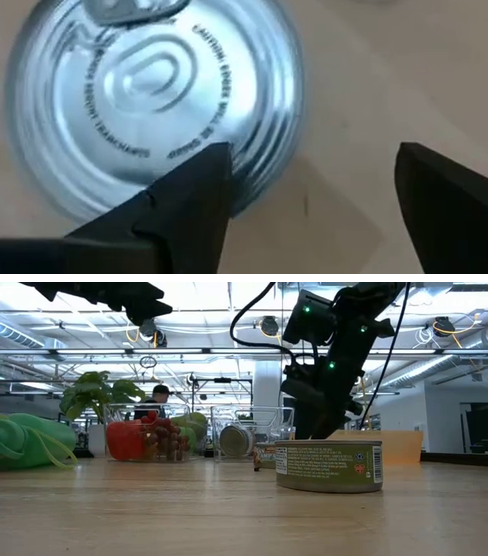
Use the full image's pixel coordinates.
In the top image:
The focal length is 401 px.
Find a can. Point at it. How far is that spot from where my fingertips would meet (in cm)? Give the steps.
Where the fingertips would meet: pixel (312, 157), depth: about 10.9 cm
Can: pixel (154, 85), depth: about 10.4 cm
Forward = object depth - fingertip depth = 10.4 - 10.9 = -0.5 cm
Right of the fingertips: about -4.1 cm
Down from the fingertips: about -1.9 cm
Total distance = sqrt(forward^2 + right^2 + down^2) = sqrt((-0.5)^2 + (-4.1)^2 + (-1.9)^2) = 4.5 cm
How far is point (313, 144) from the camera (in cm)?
13.8
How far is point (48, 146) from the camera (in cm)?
10.3
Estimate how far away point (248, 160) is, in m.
0.102
